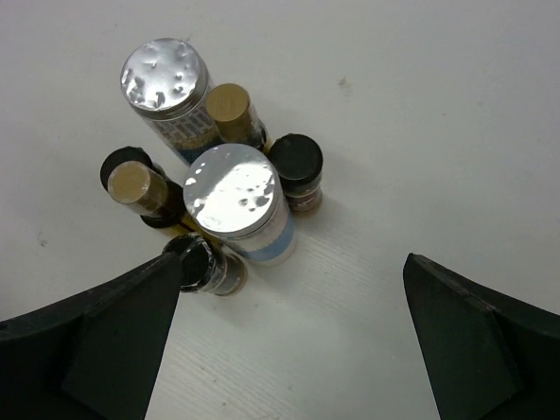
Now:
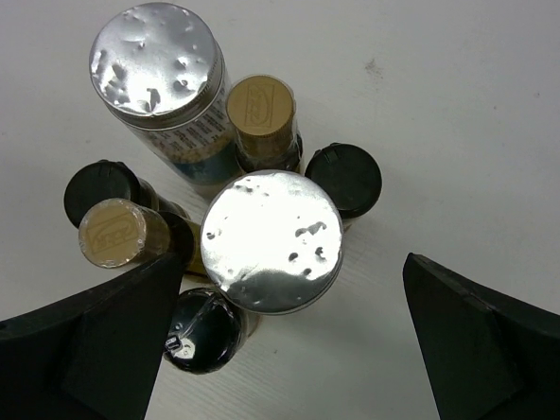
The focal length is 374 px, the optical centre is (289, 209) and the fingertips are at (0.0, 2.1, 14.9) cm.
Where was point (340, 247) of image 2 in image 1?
[277, 197]
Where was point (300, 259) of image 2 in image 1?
[249, 203]
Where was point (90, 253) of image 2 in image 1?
[114, 194]
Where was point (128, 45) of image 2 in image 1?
[145, 66]
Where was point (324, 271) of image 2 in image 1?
[263, 209]
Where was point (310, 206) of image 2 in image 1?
[255, 167]
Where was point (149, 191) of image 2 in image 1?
[161, 171]
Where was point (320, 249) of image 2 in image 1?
[262, 197]
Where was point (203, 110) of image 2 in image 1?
[193, 107]
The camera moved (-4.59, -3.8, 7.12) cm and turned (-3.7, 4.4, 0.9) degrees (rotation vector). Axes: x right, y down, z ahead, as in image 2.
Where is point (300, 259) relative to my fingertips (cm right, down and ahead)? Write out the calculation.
Match in image 1: (249, 203)
Lens distortion: small
With the camera's turn undone = (249, 203) rotated by (3.7, -4.4, -0.9) degrees = (219, 179)
Disparity in x = 219 - 300 = -81 px
Pixels from centre = 219 - 289 = -70 px
Depth = (focal length × move right - pixels from centre × move ahead) / disparity = (374 × (-4.59) - (-70) × 7.12) / (-81) = (-1716.66 - (-498.4)) / (-81) = -1218.26 / (-81) = 15.0 cm
Right of the camera = (x - centre x) × depth / focal length = (300 - 289) × 15.0 / 374 = 0.4 cm
Down from the camera = (y - centre y) × depth / focal length = (259 - 209) × 15.0 / 374 = 2.0 cm
Offset = (right, down, depth) - fingertips = (0.4, 2.0, 15.0) - (0.0, 2.1, 14.9) = (0.4, -0.1, 0.1) cm
Would the fingertips close on that exact spot? yes
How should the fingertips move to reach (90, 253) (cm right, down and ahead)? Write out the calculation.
Match in image 1: (114, 194)
Lens distortion: small
With the camera's turn undone = (114, 194) rotated by (3.7, -4.4, -0.9) degrees = (76, 172)
Disparity in y = 172 - 253 = -81 px
Pixels from centre = 172 - 209 = -37 px
Depth = (focal length × move down - pixels from centre × move ahead) / disparity = (374 × (-3.8) - (-37) × 7.12) / (-81) = (-1421.2 - (-263.44)) / (-81) = -1157.76 / (-81) = 14.3 cm
Right of the camera = (x - centre x) × depth / focal length = (90 - 289) × 14.3 / 374 = -7.6 cm
Down from the camera = (y - centre y) × depth / focal length = (253 - 209) × 14.3 / 374 = 1.7 cm
Offset = (right, down, depth) - fingertips = (-7.6, 1.7, 14.3) - (0.0, 2.1, 14.9) = (-7.6, -0.4, -0.6) cm
Would the fingertips close on that exact spot? no
